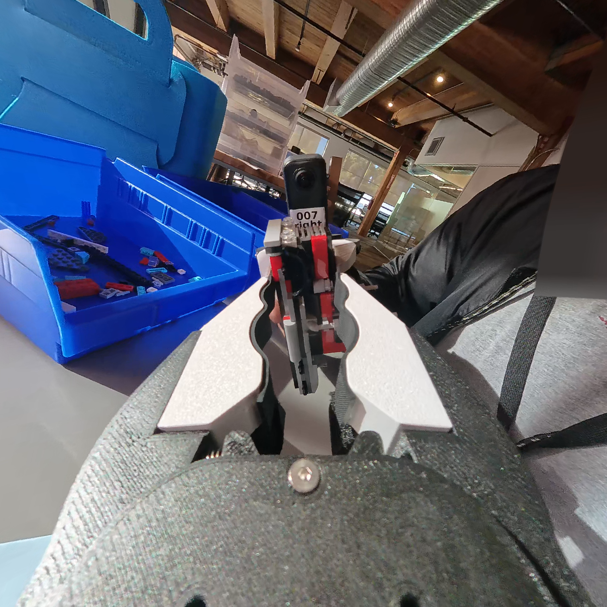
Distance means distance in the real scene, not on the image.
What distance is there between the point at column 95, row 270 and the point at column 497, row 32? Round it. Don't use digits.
one hundred eighty-five inches
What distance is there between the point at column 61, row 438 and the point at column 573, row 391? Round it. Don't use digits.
fourteen inches
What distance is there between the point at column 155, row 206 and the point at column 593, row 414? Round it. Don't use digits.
twenty inches
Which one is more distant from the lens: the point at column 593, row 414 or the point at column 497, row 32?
the point at column 497, row 32
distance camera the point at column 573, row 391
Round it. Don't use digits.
seven inches
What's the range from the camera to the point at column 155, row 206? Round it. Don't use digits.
fourteen inches
